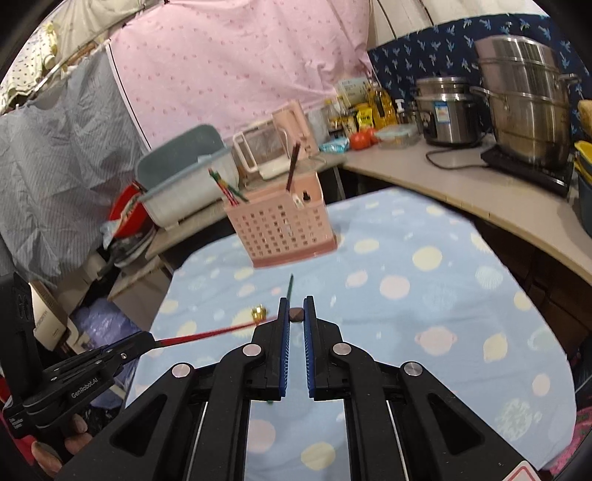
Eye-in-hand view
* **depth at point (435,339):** 23 cm
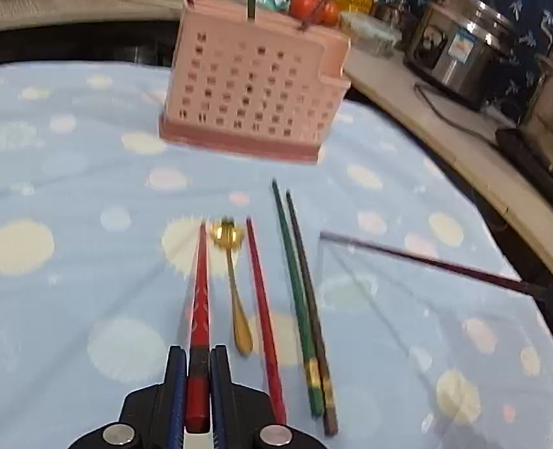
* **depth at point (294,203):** 40 cm
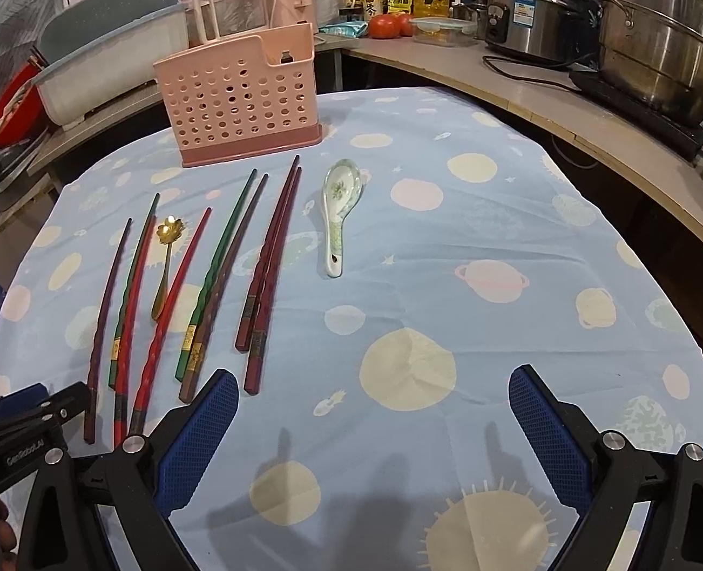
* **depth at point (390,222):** 27 cm
